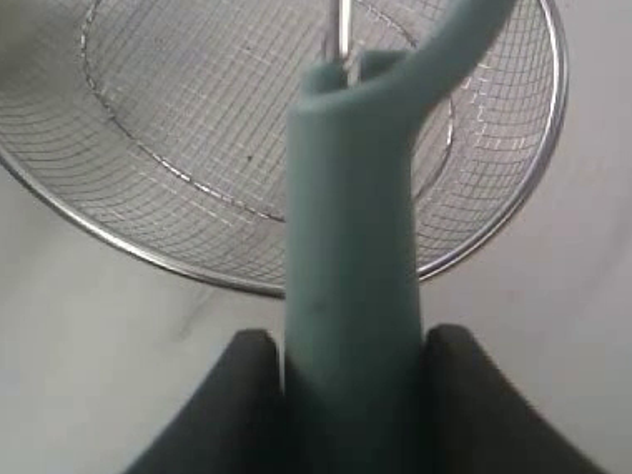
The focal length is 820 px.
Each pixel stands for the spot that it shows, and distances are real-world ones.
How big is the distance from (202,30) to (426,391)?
1.174 ft

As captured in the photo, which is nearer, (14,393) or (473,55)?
(473,55)

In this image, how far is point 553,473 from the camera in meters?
0.080

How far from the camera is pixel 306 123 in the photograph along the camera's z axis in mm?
117

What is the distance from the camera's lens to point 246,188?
0.404 meters

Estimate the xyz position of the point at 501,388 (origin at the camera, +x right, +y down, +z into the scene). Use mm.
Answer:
(22, 18, 97)

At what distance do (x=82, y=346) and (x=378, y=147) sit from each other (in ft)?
1.032

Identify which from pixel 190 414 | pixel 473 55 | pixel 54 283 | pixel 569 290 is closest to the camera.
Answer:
pixel 190 414

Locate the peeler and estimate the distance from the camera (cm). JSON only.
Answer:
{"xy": [356, 360], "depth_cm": 11.4}

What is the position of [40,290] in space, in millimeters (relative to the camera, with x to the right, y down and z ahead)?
(-135, 26, 411)

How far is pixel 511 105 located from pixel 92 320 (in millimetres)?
222

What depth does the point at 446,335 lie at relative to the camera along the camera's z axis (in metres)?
0.113

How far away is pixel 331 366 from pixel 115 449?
0.961 ft

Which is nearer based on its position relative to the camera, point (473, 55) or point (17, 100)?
point (473, 55)

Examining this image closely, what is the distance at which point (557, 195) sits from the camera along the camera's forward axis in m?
0.378

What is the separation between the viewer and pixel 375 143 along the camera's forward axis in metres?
0.115

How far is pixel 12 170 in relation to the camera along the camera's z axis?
354 millimetres

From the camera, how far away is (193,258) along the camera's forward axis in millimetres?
366
